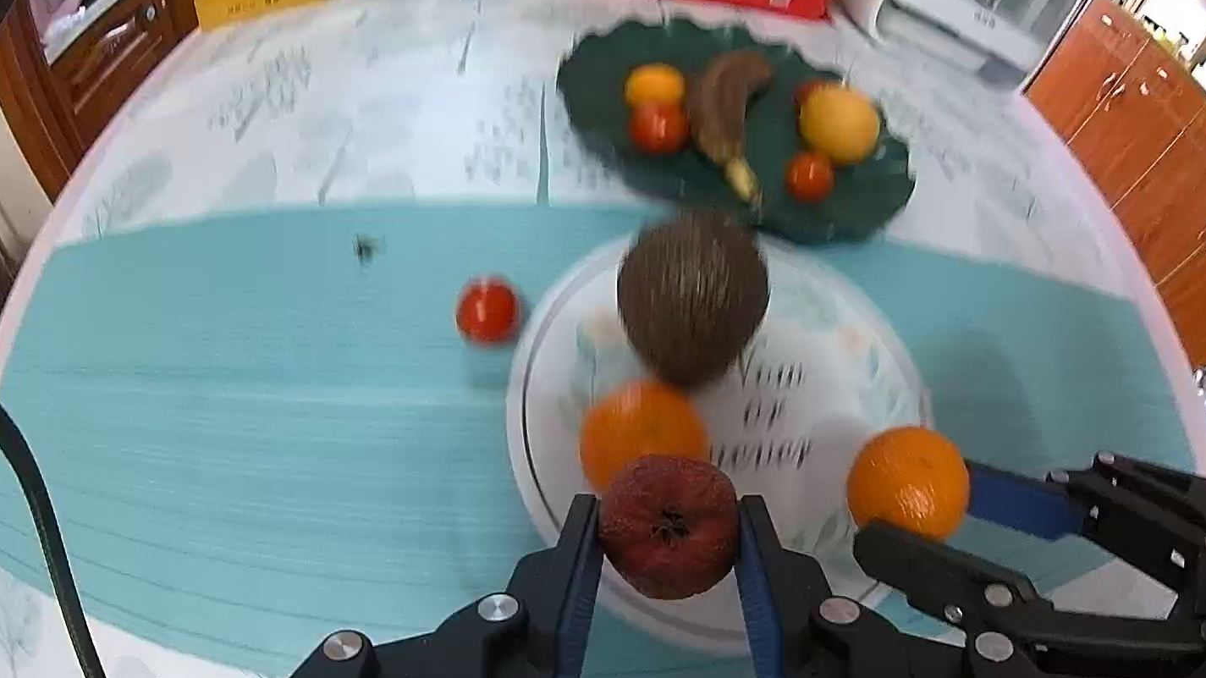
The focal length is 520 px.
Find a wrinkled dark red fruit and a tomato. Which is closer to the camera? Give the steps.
Wrinkled dark red fruit: pixel (668, 544), depth ≈ 10.3 cm
Tomato: pixel (487, 313), depth ≈ 19.6 cm
Compare the depths: 10.3 < 19.6
Closer to the camera: wrinkled dark red fruit
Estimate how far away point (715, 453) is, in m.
0.212
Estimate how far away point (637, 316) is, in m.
0.187
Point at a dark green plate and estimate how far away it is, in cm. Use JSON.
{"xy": [879, 201], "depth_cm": 28.7}
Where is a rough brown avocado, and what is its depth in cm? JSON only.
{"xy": [693, 307], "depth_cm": 18.4}
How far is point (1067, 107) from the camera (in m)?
1.405
